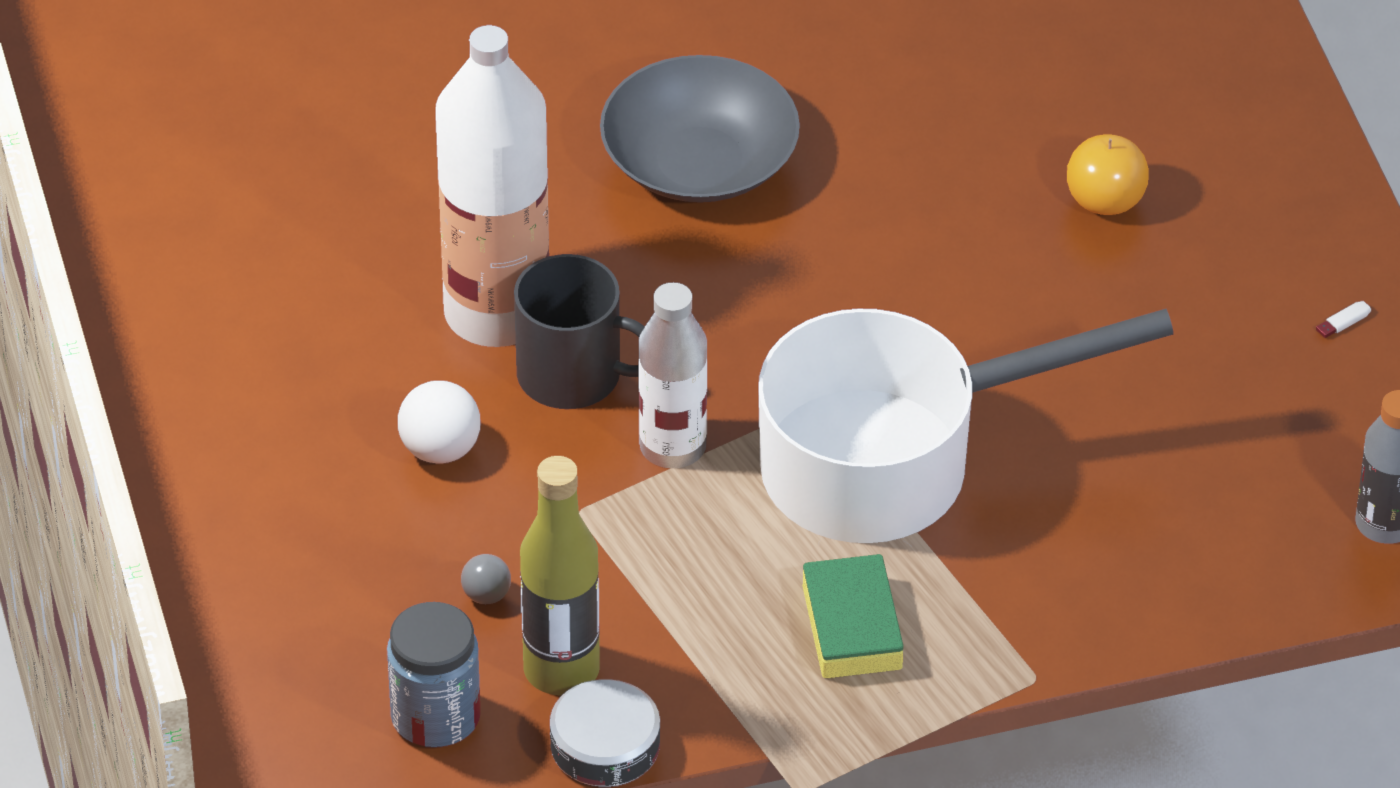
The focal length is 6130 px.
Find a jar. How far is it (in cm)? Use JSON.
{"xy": [433, 674], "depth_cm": 469.5}
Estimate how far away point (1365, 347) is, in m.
5.05
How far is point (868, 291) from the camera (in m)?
5.09
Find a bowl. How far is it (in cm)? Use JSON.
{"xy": [699, 127], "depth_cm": 521.4}
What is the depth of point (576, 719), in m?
4.74
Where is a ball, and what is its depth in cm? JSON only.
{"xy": [486, 579], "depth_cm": 483.2}
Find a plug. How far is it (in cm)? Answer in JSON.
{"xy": [1343, 319], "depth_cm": 506.1}
